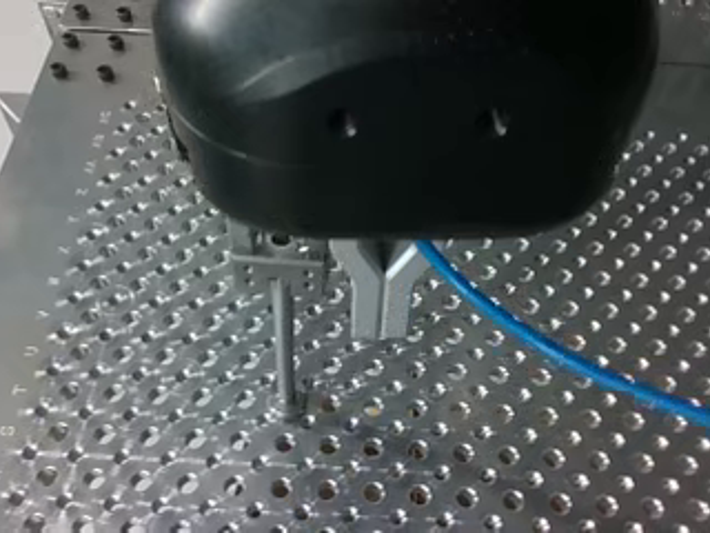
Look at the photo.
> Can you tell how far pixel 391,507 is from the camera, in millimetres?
approximately 286 millimetres
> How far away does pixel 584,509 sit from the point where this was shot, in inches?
approximately 11.5 inches
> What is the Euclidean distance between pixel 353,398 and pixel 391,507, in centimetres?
approximately 5.2 centimetres
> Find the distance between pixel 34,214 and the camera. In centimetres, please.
approximately 36.1 centimetres
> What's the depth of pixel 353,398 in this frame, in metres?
approximately 0.313 metres
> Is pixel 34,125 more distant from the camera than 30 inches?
no
